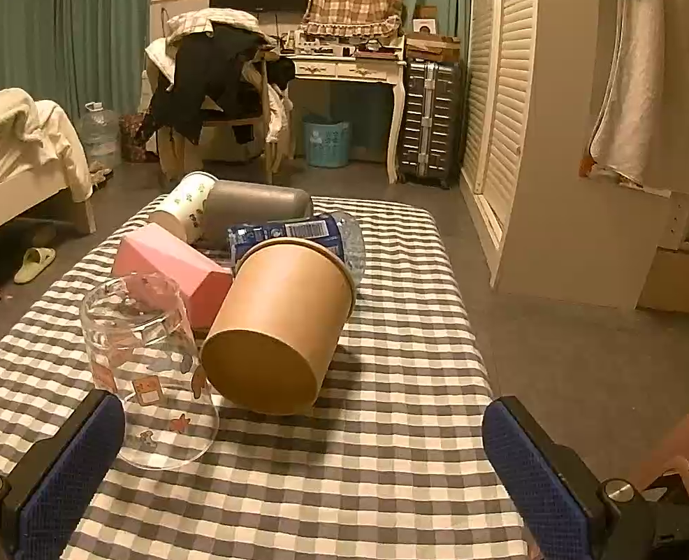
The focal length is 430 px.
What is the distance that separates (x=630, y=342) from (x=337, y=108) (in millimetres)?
2172

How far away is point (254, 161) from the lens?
252.6 cm

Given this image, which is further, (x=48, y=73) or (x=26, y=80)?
(x=48, y=73)

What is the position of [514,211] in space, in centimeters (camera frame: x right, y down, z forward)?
(54.8, -21.5, 129.4)

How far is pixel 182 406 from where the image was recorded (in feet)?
0.689

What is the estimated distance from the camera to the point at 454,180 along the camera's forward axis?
2.500 m

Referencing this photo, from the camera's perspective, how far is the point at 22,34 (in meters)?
2.234

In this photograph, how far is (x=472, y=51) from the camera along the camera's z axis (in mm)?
2251

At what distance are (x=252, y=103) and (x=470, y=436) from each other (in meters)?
1.919

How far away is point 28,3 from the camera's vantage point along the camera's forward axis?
2.161 metres

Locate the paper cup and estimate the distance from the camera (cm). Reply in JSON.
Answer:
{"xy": [278, 323], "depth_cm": 23.2}

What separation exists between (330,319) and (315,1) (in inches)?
103.49

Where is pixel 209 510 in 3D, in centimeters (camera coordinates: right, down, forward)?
(-6.9, 12.2, 19.6)

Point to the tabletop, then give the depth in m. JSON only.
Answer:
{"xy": [341, 536], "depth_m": 0.191}

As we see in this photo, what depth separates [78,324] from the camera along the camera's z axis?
0.316 metres

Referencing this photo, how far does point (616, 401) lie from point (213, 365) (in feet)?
3.784

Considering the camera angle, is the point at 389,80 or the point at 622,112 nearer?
the point at 622,112

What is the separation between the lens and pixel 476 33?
2.125 metres

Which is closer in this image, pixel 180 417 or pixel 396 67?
pixel 180 417
